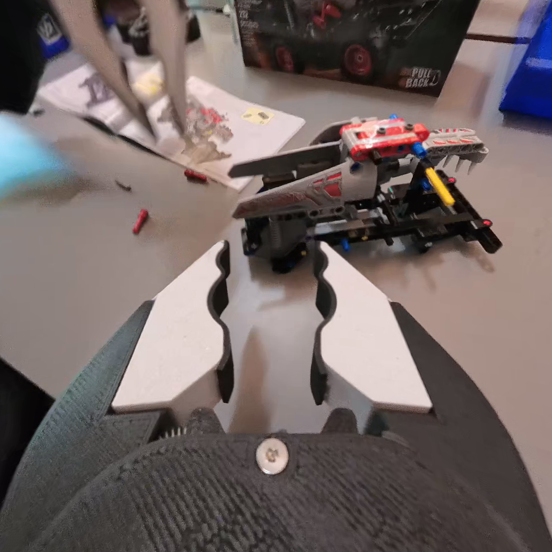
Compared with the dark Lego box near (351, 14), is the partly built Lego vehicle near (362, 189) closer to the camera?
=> Yep
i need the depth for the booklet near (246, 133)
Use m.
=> 0.306m
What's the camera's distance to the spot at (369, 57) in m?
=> 0.304m
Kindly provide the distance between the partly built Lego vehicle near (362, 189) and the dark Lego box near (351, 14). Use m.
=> 0.259m
